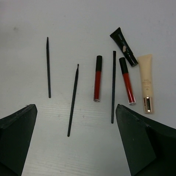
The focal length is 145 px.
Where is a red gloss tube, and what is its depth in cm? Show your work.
Position in the image: (97, 78)
Opposite edges: (96, 101), (99, 55)
Apparent size = sqrt((99 - 96)^2 + (101 - 55)^2) = 46 px
True size: about 10.4 cm
Depth = focal length * true size / apparent size = 145 * 10.4 / 46 = 32.8 cm
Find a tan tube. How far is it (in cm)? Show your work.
Position in the image: (146, 83)
Opposite edges: (144, 55), (146, 113)
Apparent size = sqrt((146 - 144)^2 + (113 - 55)^2) = 58 px
True size: about 12.5 cm
Depth = focal length * true size / apparent size = 145 * 12.5 / 58 = 31.2 cm
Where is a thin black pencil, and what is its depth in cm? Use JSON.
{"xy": [48, 67], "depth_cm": 34.5}
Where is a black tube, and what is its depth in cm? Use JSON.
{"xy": [123, 46], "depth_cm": 31.4}
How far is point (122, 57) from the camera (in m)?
0.314
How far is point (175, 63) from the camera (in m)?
0.302
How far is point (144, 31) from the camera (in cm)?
33.5
